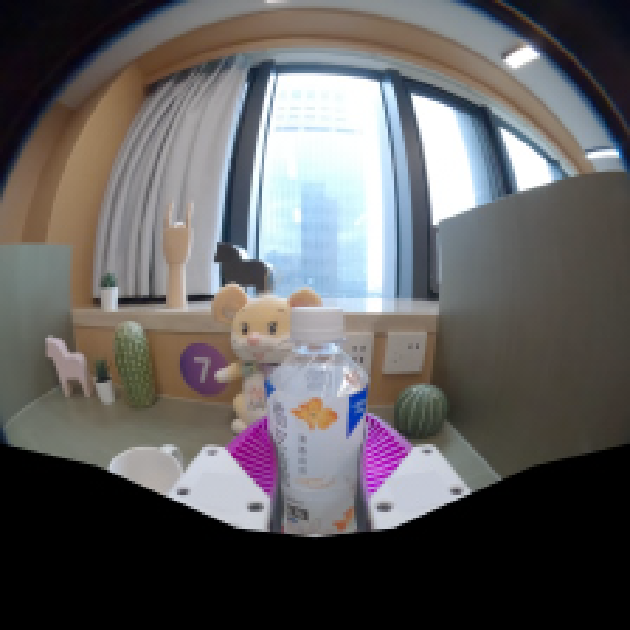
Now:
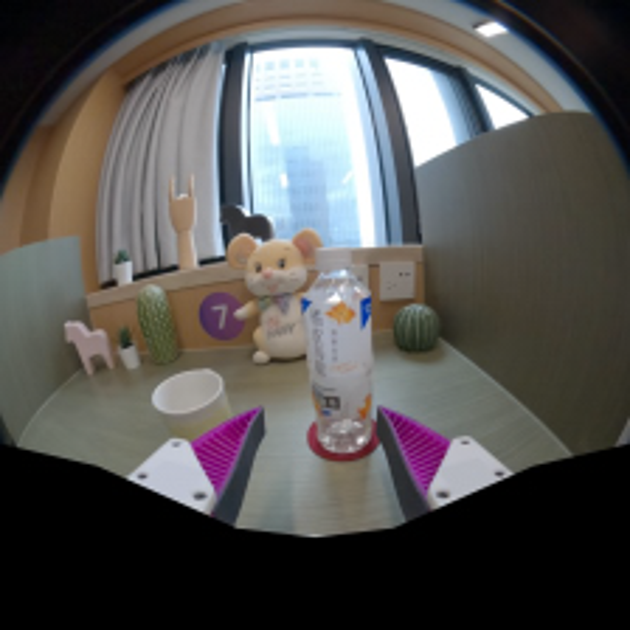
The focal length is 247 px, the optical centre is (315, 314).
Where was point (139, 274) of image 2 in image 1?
[129, 298]
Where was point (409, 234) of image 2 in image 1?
[420, 290]
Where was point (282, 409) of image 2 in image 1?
hidden
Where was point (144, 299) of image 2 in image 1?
[122, 336]
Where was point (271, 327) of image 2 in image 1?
[253, 398]
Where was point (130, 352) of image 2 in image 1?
[106, 387]
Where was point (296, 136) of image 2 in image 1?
[312, 171]
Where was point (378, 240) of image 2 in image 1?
[386, 292]
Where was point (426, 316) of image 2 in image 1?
[433, 400]
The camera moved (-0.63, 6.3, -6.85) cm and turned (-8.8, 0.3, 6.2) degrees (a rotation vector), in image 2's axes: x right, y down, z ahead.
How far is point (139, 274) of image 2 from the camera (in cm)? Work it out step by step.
Match in image 1: (129, 298)
Lens distortion: too large to triangulate
Estimated depth: about 76.2 cm
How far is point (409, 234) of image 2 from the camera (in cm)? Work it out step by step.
Match in image 1: (420, 290)
Lens distortion: too large to triangulate
Estimated depth: about 103.7 cm
